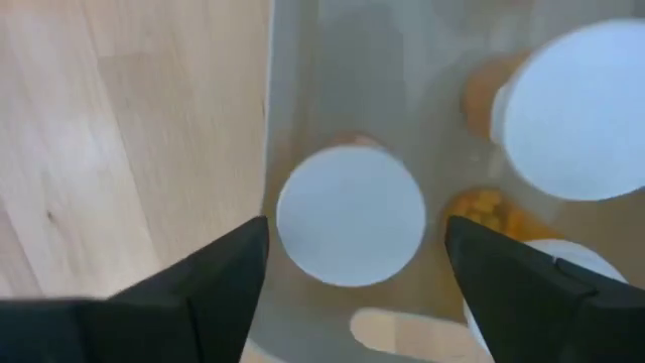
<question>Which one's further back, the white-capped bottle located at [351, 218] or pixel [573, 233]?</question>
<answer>pixel [573, 233]</answer>
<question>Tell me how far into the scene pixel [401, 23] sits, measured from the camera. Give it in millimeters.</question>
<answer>137</answer>
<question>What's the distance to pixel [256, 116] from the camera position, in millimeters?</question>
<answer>157</answer>
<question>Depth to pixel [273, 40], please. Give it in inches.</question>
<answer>5.8</answer>
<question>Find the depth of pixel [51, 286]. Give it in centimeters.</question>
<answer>20.5</answer>
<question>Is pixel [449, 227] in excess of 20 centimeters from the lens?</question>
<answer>No.</answer>
